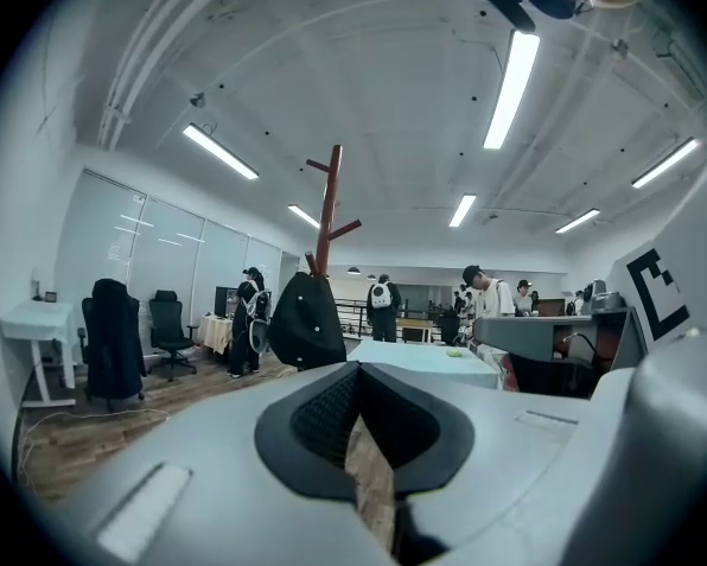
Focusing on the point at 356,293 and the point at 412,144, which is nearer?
the point at 412,144

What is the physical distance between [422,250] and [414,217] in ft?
3.059

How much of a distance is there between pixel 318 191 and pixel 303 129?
168.7 centimetres

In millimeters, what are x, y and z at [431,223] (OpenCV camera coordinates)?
(2172, -1663, 4605)

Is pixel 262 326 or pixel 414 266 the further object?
pixel 414 266

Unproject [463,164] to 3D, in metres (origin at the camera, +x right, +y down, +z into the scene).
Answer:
(1.882, -2.047, 2.423)

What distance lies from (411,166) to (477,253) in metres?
2.937

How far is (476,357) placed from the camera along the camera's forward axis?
55.91 inches

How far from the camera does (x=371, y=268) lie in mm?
5232

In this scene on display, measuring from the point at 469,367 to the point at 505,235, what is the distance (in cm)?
475.5

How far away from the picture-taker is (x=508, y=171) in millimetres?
2208

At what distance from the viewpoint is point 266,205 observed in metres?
3.872

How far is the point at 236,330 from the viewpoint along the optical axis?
2266mm

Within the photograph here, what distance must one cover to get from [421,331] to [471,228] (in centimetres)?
313.2

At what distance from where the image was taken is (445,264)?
4378 mm

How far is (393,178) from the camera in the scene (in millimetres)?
3204

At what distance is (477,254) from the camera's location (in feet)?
13.527

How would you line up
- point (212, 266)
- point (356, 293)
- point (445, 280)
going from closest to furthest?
point (212, 266), point (445, 280), point (356, 293)

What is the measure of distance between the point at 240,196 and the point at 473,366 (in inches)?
181.23

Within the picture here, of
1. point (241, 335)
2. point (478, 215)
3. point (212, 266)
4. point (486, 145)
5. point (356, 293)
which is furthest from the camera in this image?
point (356, 293)

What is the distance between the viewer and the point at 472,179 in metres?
2.705

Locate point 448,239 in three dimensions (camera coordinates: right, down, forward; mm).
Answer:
(2563, -1176, 4363)

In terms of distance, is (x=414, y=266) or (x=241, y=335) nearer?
(x=241, y=335)
